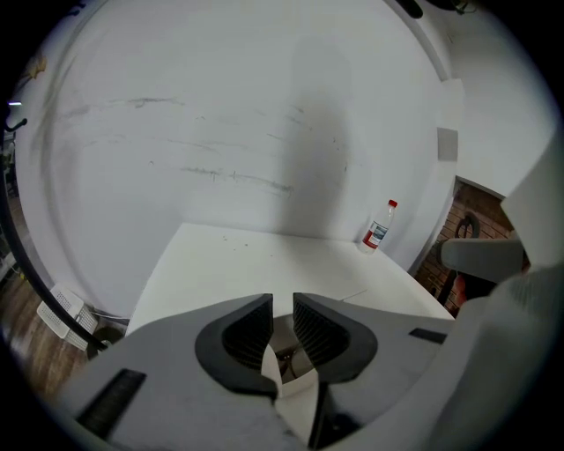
The bottle — depth (cm)? Digits only.
43.5

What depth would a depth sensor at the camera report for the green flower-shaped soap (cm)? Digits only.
Not in view.

How far off is the point at 289,134 from whoever took this picture (cm)? Digits only.
29.9

Estimate the real-world distance between the point at 270,232 and the point at 173,179. I need it in cm. Digits only.
30.2

